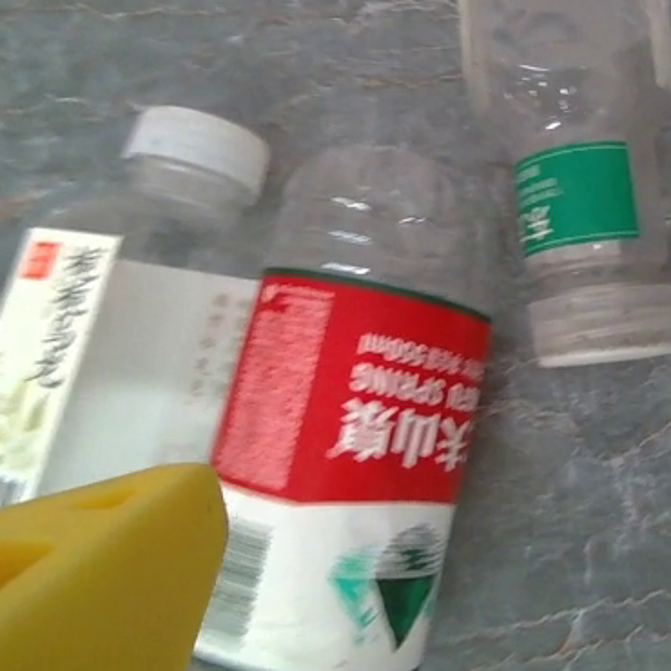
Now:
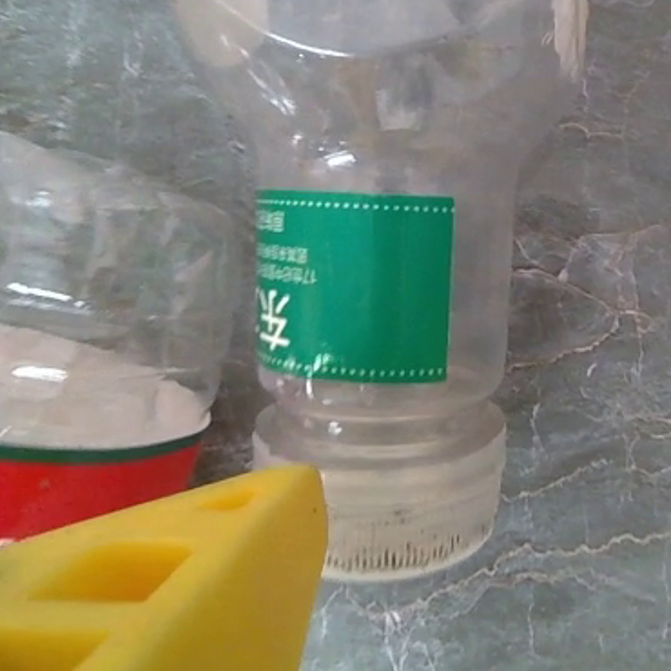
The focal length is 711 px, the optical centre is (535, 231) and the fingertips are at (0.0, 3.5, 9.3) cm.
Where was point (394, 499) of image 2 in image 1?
[622, 304]
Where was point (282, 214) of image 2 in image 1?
[537, 166]
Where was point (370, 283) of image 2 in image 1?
[591, 188]
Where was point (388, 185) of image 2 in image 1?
[591, 138]
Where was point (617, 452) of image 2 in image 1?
out of view
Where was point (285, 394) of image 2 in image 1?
[552, 262]
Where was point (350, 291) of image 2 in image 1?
[581, 193]
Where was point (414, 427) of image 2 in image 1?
[625, 267]
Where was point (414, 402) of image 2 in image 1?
[622, 253]
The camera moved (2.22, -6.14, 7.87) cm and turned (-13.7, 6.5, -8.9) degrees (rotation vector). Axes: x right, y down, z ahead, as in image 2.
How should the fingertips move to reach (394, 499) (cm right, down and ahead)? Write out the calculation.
Same point in image 1: (622, 304)
Lens distortion: small
With the camera's turn undone = (622, 304) rotated by (13.7, -6.5, 8.9) degrees = (542, 140)
Shift in y = 140 − 499 = -359 px
Pixels from centre = 140 − 231 = -91 px
Depth = (focal length × move down − pixels from centre × move ahead) ÷ shift = (711 × (-6.14) − (-91) × 7.87) ÷ (-359) = (-4365.54 − (-716.17)) ÷ (-359) = -3649.37 ÷ (-359) = 10.2 cm
Right of the camera = (x − centre x) × depth ÷ focal length = (394 − 535) × 10.2 ÷ 711 = -2.0 cm
Down from the camera = (y − centre y) × depth ÷ focal length = (499 − 231) × 10.2 ÷ 711 = 3.8 cm
From the fingertips = (right, down, depth) − fingertips = (-2.0, 3.8, 10.2) − (0.0, 3.5, 9.3) = (-2.0, 0.3, 0.9) cm
Between the fingers? maybe
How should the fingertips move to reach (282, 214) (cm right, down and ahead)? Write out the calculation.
Same point in image 1: (537, 166)
Lens distortion: small
With the camera's turn undone = (537, 166) rotated by (13.7, -6.5, 8.9) degrees = (478, -18)
Shift in y = -18 − 214 = -232 px
Pixels from centre = -18 − 231 = -249 px
Depth = (focal length × move down − pixels from centre × move ahead) ÷ shift = (711 × (-6.14) − (-249) × 7.87) ÷ (-232) = (-4365.54 − (-1959.63)) ÷ (-232) = -2405.91 ÷ (-232) = 10.4 cm
Right of the camera = (x − centre x) × depth ÷ focal length = (282 − 535) × 10.4 ÷ 711 = -3.7 cm
Down from the camera = (y − centre y) × depth ÷ focal length = (214 − 231) × 10.4 ÷ 711 = -0.2 cm
From the fingertips = (right, down, depth) − fingertips = (-3.7, -0.2, 10.4) − (0.0, 3.5, 9.3) = (-3.7, -3.7, 1.1) cm
Between the fingers? no
